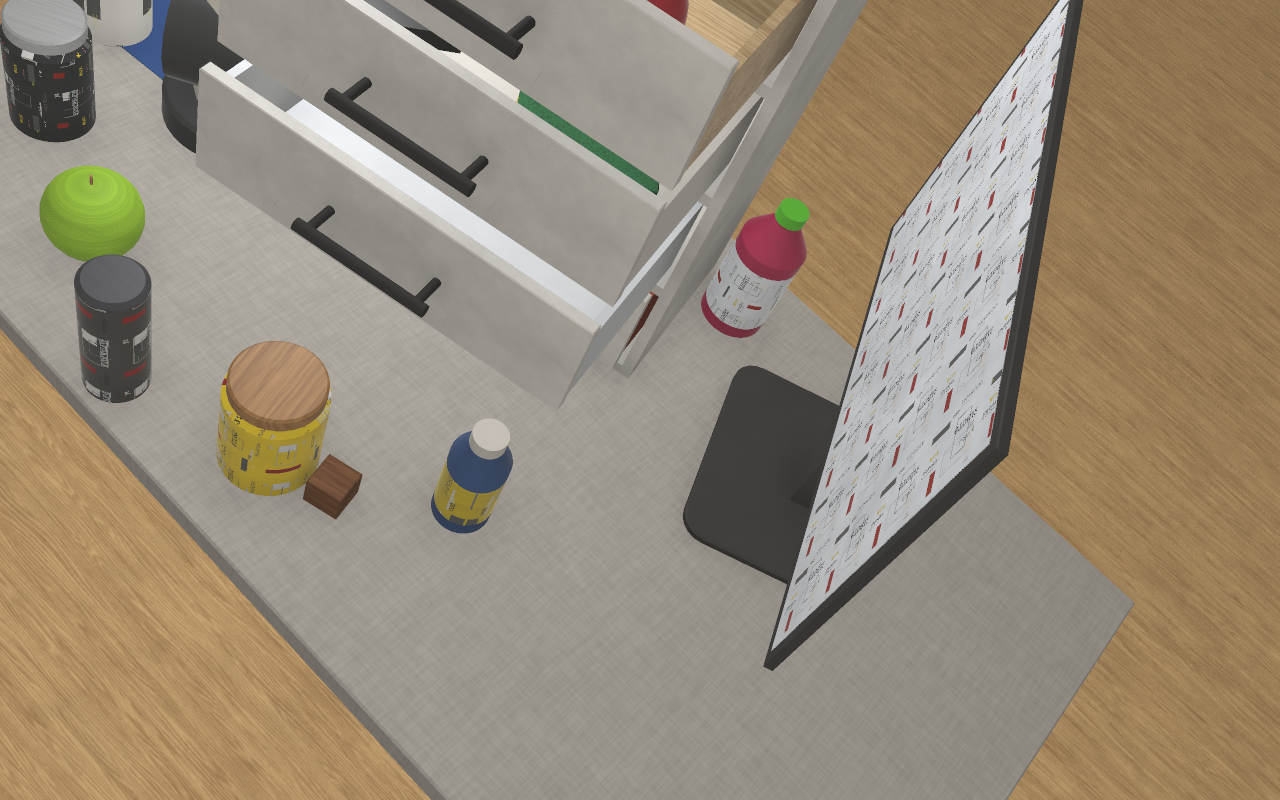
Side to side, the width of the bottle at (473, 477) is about 5.0 cm.
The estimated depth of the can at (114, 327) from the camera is 90.9 cm.
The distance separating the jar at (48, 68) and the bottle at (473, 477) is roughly 51.6 cm.
